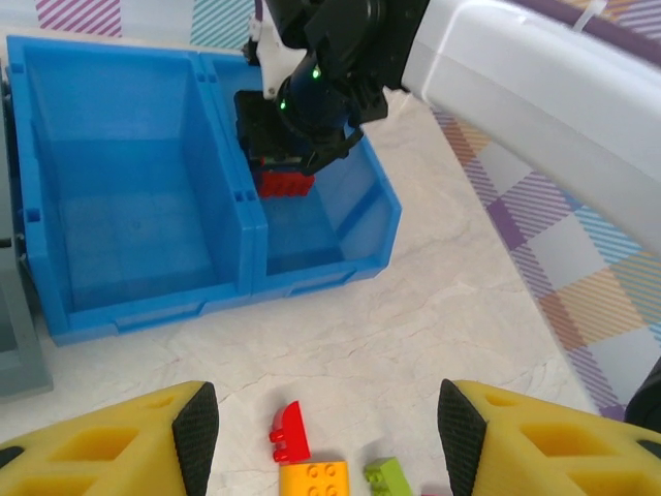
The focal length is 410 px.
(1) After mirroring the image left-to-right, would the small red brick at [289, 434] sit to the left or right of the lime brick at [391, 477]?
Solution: Right.
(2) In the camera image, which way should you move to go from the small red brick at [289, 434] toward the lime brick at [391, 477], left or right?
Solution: Right.
